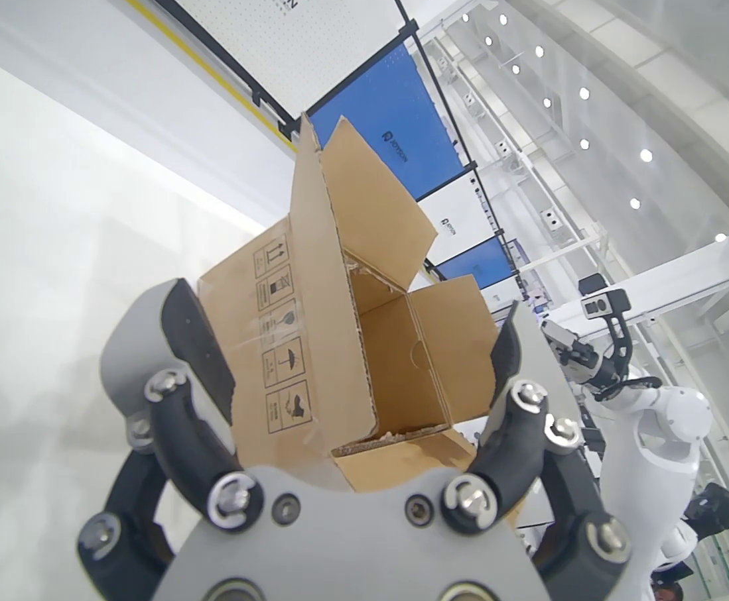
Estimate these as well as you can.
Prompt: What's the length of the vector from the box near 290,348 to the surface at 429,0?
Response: 24.4 ft

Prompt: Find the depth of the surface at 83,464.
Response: 0.8 ft

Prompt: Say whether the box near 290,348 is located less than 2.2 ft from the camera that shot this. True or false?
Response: True

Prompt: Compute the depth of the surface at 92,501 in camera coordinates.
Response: 0.7 ft

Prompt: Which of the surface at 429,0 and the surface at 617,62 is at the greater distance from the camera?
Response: The surface at 429,0

